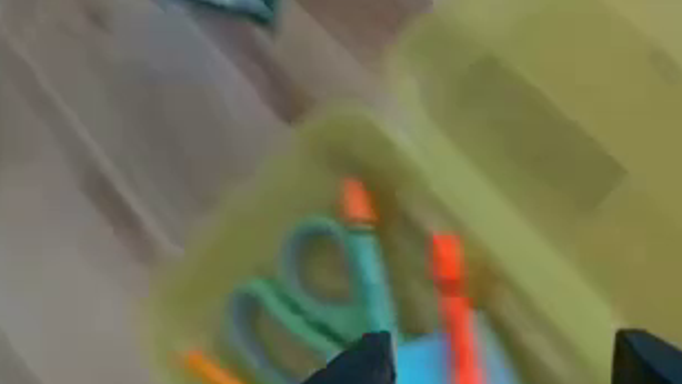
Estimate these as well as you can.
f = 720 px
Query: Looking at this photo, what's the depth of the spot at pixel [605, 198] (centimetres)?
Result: 27.1
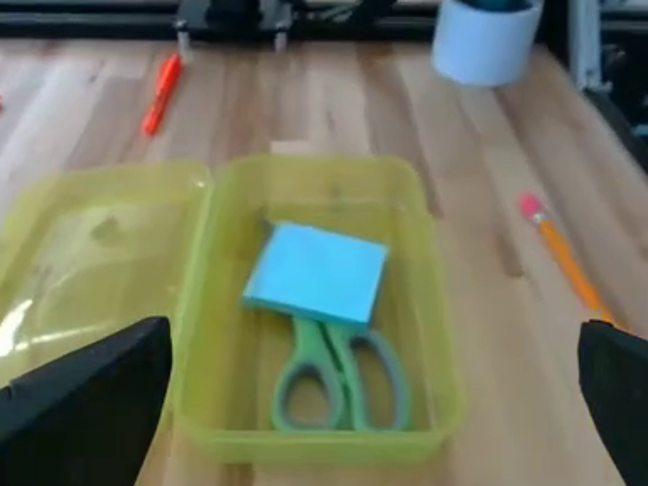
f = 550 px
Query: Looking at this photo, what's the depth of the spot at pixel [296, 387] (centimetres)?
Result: 29.9
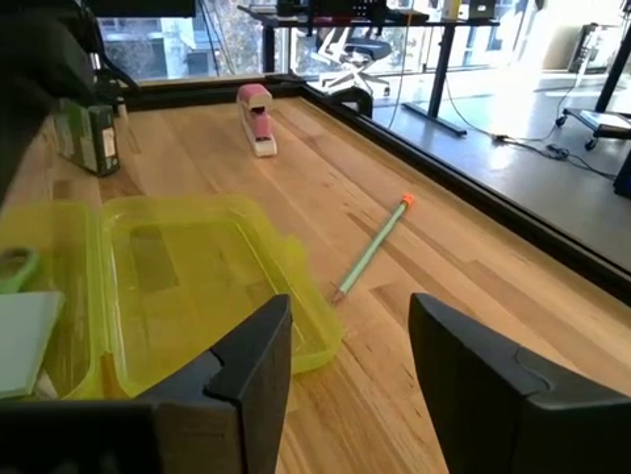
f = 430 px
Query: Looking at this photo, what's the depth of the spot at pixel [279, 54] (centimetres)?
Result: 319.5
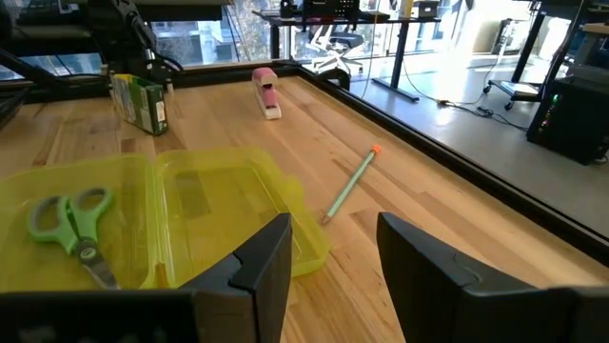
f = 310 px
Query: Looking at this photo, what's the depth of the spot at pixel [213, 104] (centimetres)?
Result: 61.5
